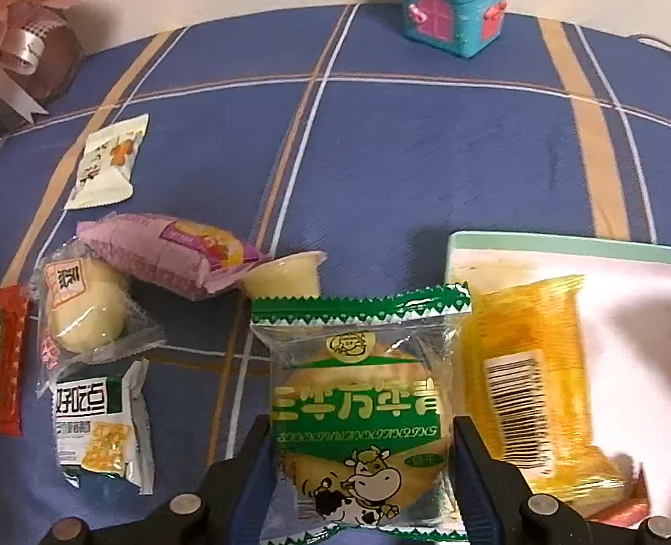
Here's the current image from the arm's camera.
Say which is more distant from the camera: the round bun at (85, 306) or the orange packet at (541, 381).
the round bun
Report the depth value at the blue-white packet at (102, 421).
0.175 metres
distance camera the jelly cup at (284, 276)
0.187 metres
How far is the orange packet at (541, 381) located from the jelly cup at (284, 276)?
0.117 metres
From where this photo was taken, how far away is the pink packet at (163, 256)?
0.191 metres
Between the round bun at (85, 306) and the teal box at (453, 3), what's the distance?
0.323 metres
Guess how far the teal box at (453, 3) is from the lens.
0.264 metres
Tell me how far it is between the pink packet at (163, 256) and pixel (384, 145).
0.154 metres
